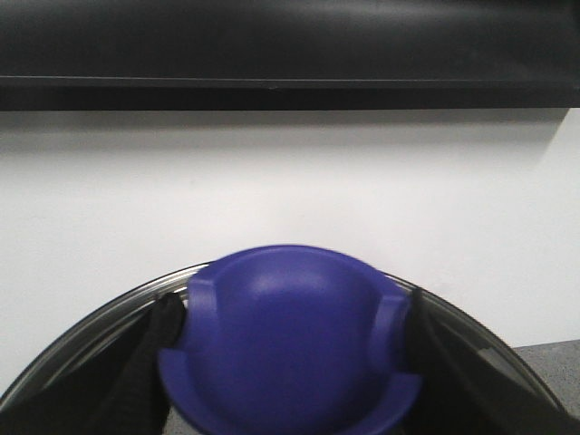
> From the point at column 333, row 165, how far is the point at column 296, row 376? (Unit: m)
The straight-line distance between the point at column 333, row 165 and the point at column 296, row 376 is 0.320 m.
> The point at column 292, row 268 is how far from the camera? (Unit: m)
The point at column 292, row 268 appears at a camera distance of 0.128 m.
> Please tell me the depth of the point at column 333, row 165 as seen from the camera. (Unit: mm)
The range from the camera to the point at column 333, row 165 is 416 mm.
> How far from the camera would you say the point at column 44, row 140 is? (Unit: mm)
Relative to the camera, the point at column 44, row 140 sits at a depth of 359 mm.
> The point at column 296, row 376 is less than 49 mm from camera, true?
No.
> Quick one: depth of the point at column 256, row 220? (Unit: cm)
Relative to the camera, the point at column 256, row 220 sits at a depth of 42.2 cm.
